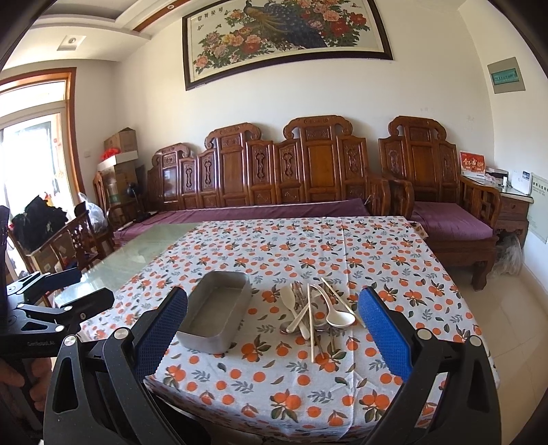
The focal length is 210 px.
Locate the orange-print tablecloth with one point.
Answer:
[274,376]

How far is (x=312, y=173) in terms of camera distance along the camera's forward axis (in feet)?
4.938

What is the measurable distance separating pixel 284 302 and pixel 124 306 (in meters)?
0.467

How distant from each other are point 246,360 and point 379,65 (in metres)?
1.918

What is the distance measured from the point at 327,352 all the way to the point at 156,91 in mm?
2519

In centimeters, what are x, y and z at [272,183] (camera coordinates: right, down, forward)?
(-0.6, -36.9, 160.0)

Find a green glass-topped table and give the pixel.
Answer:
(144, 249)

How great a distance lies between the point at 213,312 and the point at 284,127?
1443 millimetres

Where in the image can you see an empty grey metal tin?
(219,313)

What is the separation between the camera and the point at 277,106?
1464mm

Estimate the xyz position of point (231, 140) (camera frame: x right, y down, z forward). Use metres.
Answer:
(-0.350, -0.757, 1.625)

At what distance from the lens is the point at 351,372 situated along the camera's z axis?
273 millimetres

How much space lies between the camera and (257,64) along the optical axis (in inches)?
52.51

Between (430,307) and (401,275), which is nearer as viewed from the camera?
(430,307)

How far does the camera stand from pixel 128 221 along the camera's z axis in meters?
1.725

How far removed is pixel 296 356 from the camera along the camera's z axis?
1.074ft

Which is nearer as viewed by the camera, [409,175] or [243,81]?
[409,175]

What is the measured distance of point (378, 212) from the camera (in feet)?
3.449

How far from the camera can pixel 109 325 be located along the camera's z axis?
400mm

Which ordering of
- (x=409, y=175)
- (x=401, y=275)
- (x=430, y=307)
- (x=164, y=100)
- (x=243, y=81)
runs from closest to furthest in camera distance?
(x=430, y=307) → (x=401, y=275) → (x=409, y=175) → (x=243, y=81) → (x=164, y=100)
